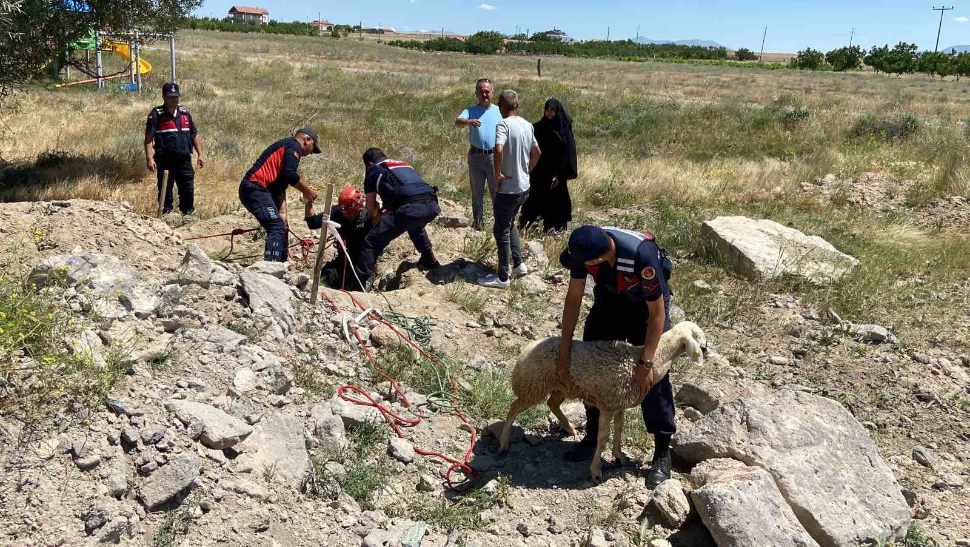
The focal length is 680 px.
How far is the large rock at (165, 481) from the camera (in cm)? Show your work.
Edge pixels: (141, 501), (199, 460)
True size ≈ 34.6 cm
Apparent size = √((199 − 141)² + (501 − 460)²) = 71 px
Distance from the camera = focal length × true size / apparent size = 680 × 34.6 / 71 = 331.4 cm
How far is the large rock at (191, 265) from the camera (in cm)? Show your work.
Edge pixels: (193, 243), (193, 283)
True size ≈ 30.1 cm
Apparent size = 283 − 243 = 40 px
Distance from the camera = focal length × true size / apparent size = 680 × 30.1 / 40 = 511.7 cm
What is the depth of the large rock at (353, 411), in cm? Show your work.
Edge pixels: (330, 406), (384, 421)
True size ≈ 36.7 cm
Apparent size = √((384 − 330)² + (421 − 406)²) = 56 px
Distance from the camera = focal length × true size / apparent size = 680 × 36.7 / 56 = 445.6 cm
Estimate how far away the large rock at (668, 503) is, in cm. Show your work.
Edge pixels: (660, 483), (685, 521)
True size ≈ 26.1 cm
Apparent size = √((685 − 660)² + (521 − 483)²) = 45 px
Distance from the camera = focal length × true size / apparent size = 680 × 26.1 / 45 = 394.4 cm
